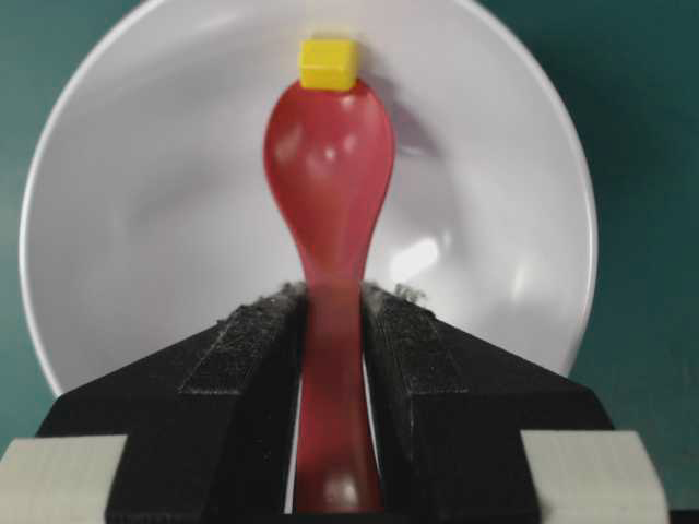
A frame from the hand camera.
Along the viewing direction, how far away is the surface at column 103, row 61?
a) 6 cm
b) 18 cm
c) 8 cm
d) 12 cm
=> b
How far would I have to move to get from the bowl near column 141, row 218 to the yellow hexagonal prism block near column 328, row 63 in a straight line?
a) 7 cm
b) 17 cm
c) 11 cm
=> a
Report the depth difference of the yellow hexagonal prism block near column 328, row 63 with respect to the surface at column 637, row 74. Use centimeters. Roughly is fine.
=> -4 cm
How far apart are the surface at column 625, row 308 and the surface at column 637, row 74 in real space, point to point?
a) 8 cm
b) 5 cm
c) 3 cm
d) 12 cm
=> a
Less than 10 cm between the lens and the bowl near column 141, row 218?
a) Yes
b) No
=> b
